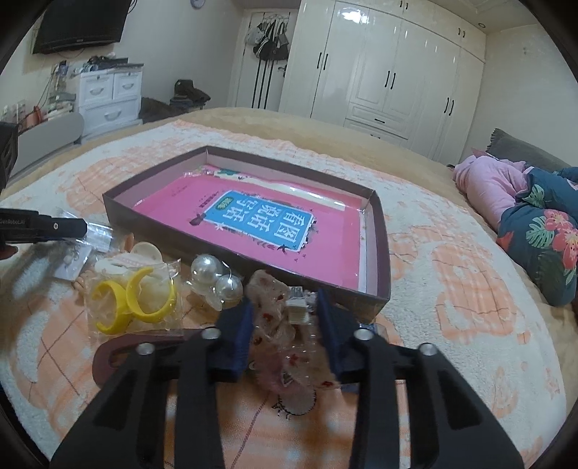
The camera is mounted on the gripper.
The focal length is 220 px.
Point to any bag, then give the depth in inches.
(x=133, y=299), 4.3 inches
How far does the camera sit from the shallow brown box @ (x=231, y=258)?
Approx. 6.3 inches.
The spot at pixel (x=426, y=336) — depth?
Approx. 6.2 inches.
